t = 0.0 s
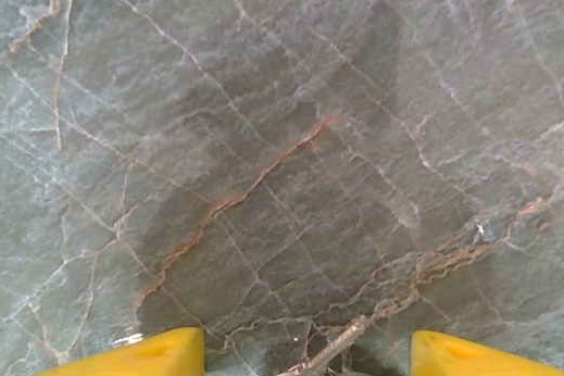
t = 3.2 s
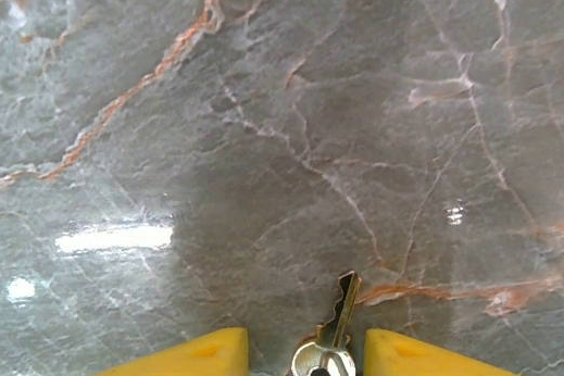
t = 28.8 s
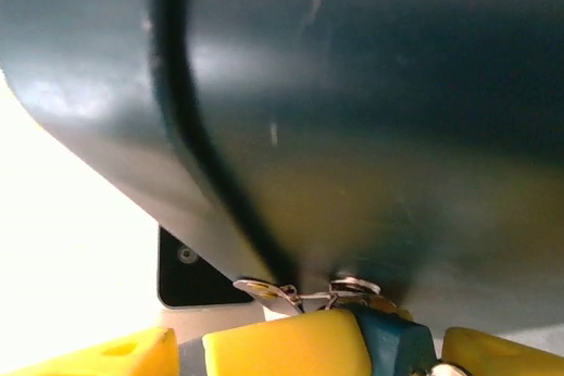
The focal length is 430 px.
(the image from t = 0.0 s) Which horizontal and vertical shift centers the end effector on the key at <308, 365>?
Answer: left: 0.000 m, down: 0.004 m
